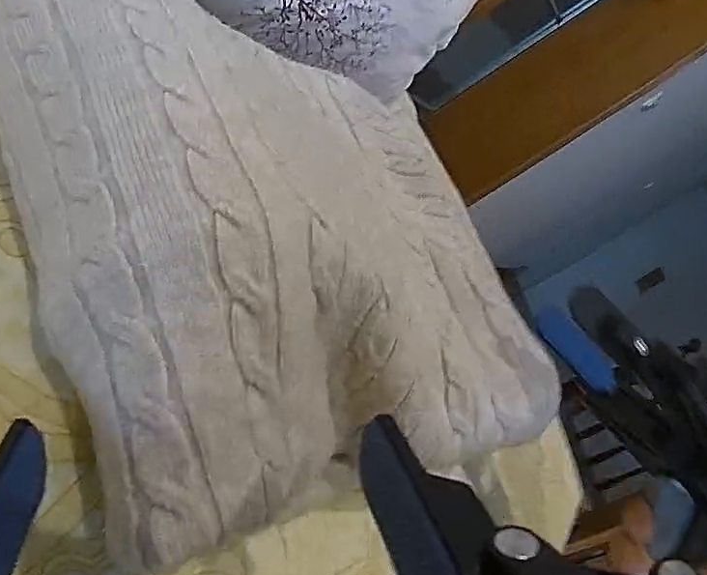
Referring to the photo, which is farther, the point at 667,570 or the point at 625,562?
the point at 625,562

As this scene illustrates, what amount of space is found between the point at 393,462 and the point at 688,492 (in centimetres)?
24.9

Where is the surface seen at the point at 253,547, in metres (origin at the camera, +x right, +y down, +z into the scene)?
(-0.029, 0.084, 0.176)

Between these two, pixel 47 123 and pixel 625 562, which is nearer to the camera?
pixel 47 123

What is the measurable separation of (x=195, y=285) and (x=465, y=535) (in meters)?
0.09

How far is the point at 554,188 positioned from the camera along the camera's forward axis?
2129mm

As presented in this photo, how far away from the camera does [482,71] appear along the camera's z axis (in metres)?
1.71

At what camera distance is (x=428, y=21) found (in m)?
0.40

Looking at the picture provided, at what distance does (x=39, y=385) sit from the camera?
13.7 cm

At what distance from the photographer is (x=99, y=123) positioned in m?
0.14

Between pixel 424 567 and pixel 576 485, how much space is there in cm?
55.1

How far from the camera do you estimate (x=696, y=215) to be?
4492mm

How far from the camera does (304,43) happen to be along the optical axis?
346 millimetres

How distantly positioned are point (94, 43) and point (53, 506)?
12.8 cm

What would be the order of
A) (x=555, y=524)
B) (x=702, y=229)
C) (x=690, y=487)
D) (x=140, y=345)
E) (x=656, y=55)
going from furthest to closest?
(x=702, y=229) > (x=656, y=55) > (x=555, y=524) > (x=690, y=487) > (x=140, y=345)

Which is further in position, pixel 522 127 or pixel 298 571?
pixel 522 127

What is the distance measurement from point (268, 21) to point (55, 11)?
187 millimetres

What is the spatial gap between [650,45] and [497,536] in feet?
5.82

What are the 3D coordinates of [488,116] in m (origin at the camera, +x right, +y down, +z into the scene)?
(0.424, -0.504, 1.717)

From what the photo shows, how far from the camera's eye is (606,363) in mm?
316

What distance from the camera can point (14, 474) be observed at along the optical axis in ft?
0.28

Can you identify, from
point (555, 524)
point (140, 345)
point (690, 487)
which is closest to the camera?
point (140, 345)

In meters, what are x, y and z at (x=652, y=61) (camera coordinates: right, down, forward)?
(0.892, -0.618, 1.461)
